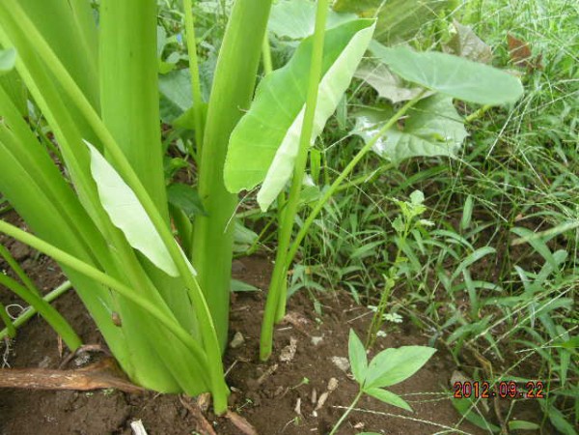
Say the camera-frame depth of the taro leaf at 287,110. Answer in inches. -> ~46.6 inches
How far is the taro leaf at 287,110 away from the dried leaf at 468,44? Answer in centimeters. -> ~59.2 centimeters
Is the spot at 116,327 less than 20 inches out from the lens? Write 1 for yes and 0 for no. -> 0
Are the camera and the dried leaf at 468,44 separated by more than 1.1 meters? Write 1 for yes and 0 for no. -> 1
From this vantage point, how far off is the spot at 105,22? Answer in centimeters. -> ~103.3 centimeters
